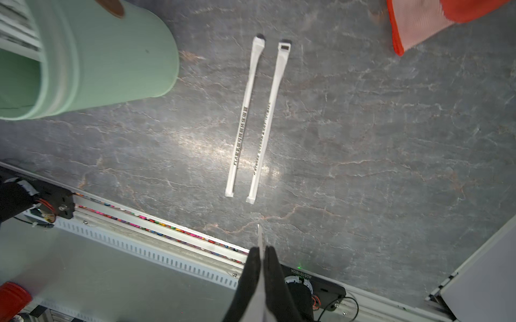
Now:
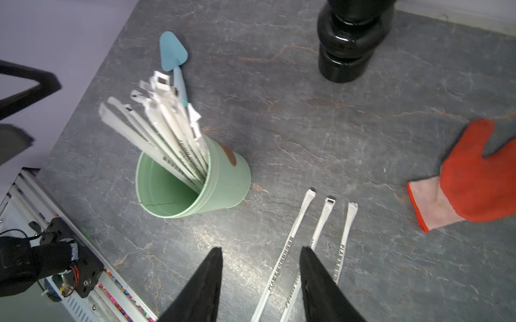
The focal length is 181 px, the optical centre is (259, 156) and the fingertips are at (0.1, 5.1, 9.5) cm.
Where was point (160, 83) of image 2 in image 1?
out of view
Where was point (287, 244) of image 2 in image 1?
[242, 116]
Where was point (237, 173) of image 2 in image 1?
[133, 29]
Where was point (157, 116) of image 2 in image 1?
out of view
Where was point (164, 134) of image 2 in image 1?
out of view
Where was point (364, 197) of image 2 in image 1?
[328, 29]
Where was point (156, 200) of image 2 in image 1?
[18, 101]
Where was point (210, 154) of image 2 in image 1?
out of view
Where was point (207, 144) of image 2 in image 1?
out of view
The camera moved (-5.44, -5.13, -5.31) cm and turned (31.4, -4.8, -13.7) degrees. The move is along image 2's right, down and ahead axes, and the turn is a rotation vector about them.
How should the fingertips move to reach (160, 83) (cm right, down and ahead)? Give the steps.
Same point in image 1: out of view, so can't triangulate
Depth by eye ~ 16.5 cm
Right of the camera ~ -9.0 cm
Down from the camera ~ -6.2 cm
Offset = (right, down, depth) - fingertips = (-9.0, -6.2, 16.5) - (0.1, 5.1, 9.5) = (-9.1, -11.3, 7.0) cm
Would the fingertips close on that exact spot? no
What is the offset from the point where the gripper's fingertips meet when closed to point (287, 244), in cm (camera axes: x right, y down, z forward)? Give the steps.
Same point in image 1: (242, 116)
Lens distortion: small
Without the rotation = (242, 116) rotated by (-31.4, 4.8, 13.7) degrees = (255, 216)
Disparity in x = 255 - 287 = -32 px
Pixels from centre = 255 - 259 = -4 px
Depth = (focal length * move right - pixels from centre * move ahead) / disparity = (181 * (-5.44) - (-4) * (-5.31)) / (-32) = (-984.64 - 21.24) / (-32) = -1005.88 / (-32) = 31.4 cm
Right of the camera ~ 4.9 cm
Down from the camera ~ 14.2 cm
Offset = (right, down, depth) - fingertips = (4.9, 14.2, 31.4) - (0.1, 5.1, 9.5) = (4.8, 9.1, 21.9) cm
Would the fingertips close on that exact spot? no
